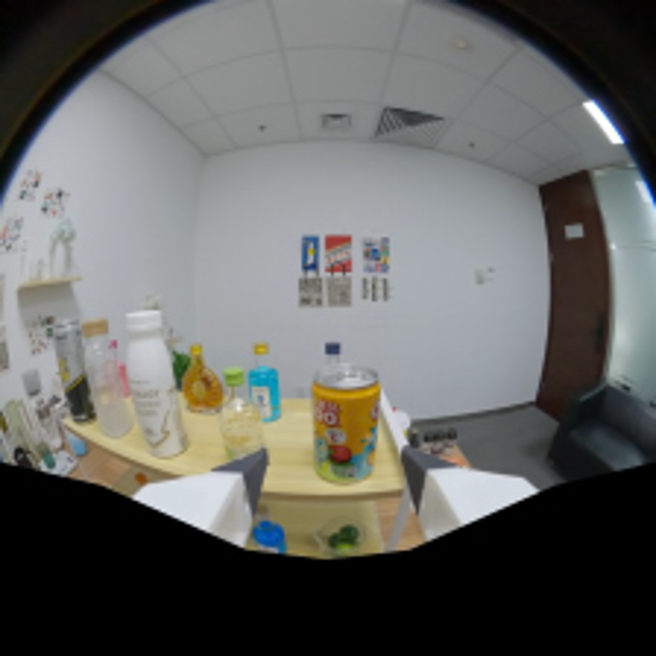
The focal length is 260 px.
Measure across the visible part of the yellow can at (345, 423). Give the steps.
Physical size ≈ 4.7 cm
Endpoints: (314, 423), (376, 423)
Size in pixels = 376 − 314 = 62 px
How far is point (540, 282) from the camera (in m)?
1.946
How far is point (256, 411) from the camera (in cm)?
20.7
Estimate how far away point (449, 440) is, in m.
0.656
